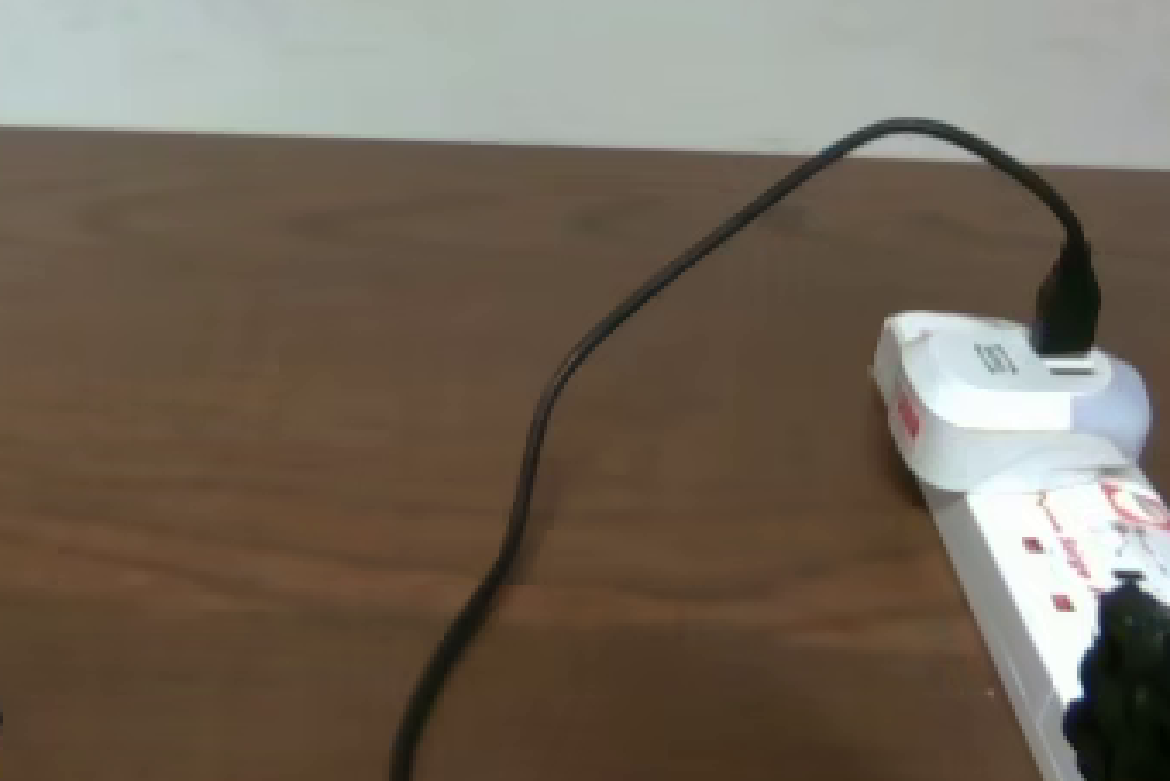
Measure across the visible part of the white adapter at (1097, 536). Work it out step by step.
Real size ≈ 6.6 cm
Endpoints: (968, 593), (1167, 506)
Apparent size = √((1167 - 968)² + (593 - 506)²) = 217 px
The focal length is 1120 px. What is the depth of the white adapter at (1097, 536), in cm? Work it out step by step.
Distance from the camera = focal length × real size / apparent size = 1120 × 6.6 / 217 = 34.1 cm
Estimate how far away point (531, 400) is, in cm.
41.7
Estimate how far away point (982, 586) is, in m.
0.316
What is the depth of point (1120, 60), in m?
0.580
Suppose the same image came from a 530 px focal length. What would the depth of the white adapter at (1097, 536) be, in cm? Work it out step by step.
Distance from the camera = focal length × real size / apparent size = 530 × 6.6 / 217 = 16.1 cm
